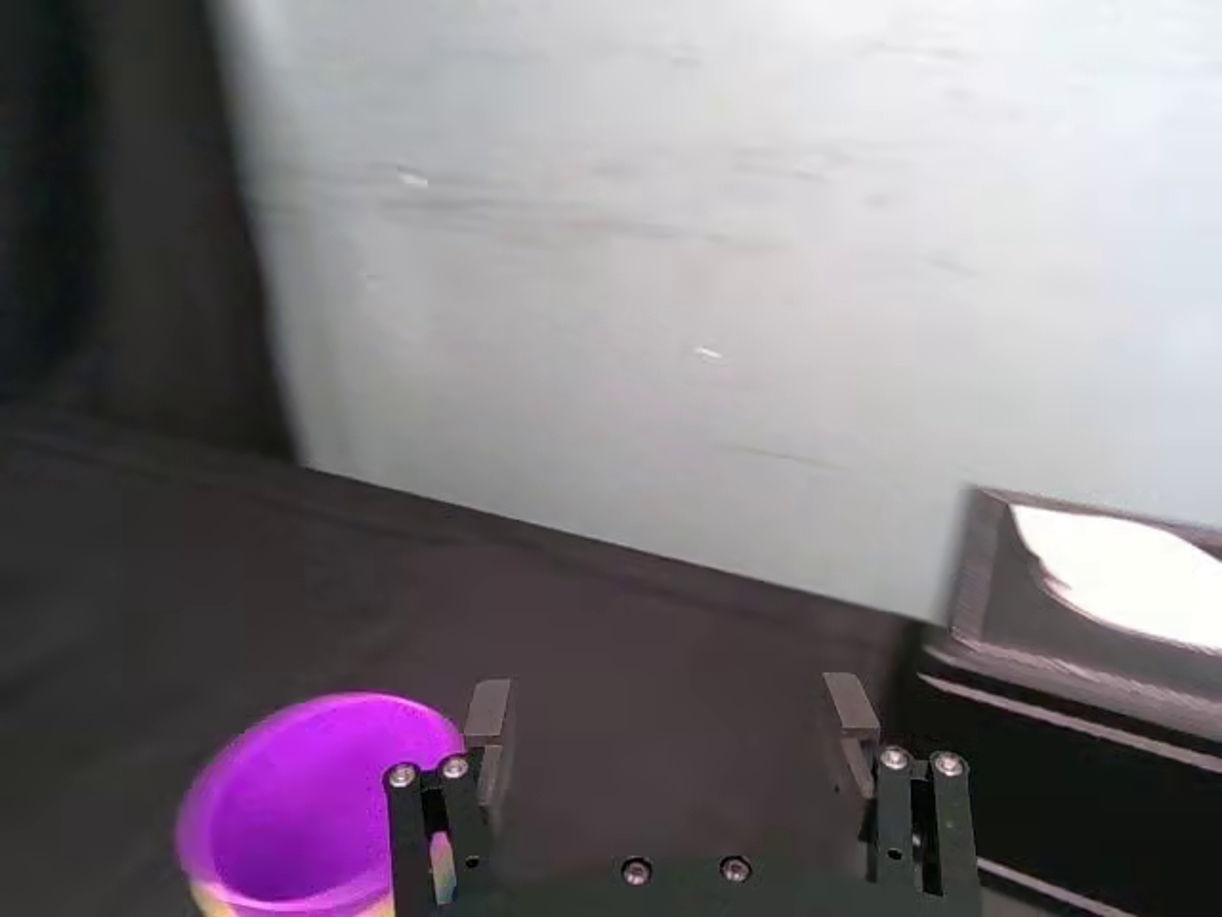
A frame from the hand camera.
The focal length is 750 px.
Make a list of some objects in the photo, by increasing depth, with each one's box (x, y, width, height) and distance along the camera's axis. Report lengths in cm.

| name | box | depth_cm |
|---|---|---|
| purple cup | [176, 693, 288, 224] | 21.0 |
| black box | [884, 491, 338, 426] | 22.4 |

